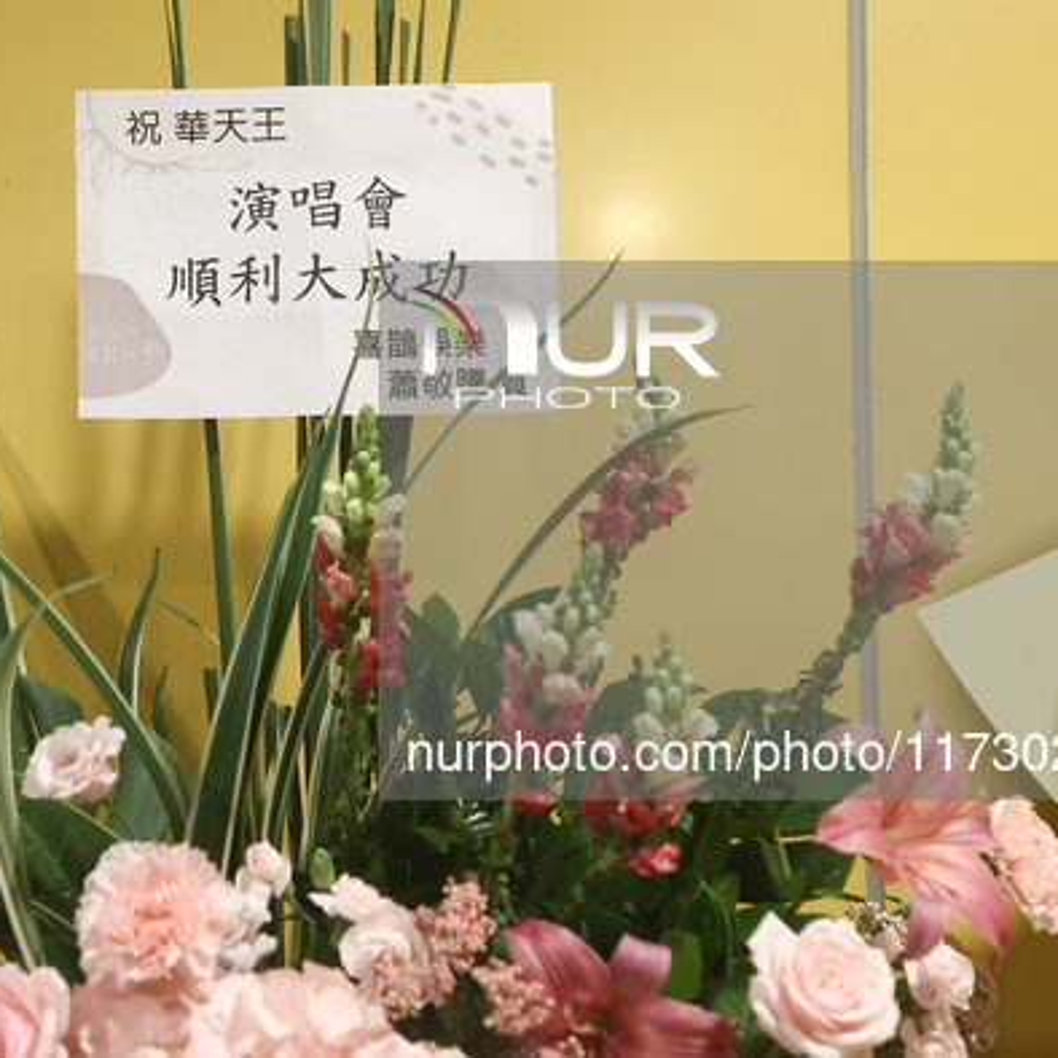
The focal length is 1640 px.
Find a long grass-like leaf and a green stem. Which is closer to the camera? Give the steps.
Long grass-like leaf: pixel (259, 648), depth ≈ 89.0 cm
Green stem: pixel (218, 541), depth ≈ 109.6 cm
Compare the depths: 89.0 < 109.6
Answer: long grass-like leaf
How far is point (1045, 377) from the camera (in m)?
0.805
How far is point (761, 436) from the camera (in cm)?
79.3
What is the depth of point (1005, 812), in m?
0.795
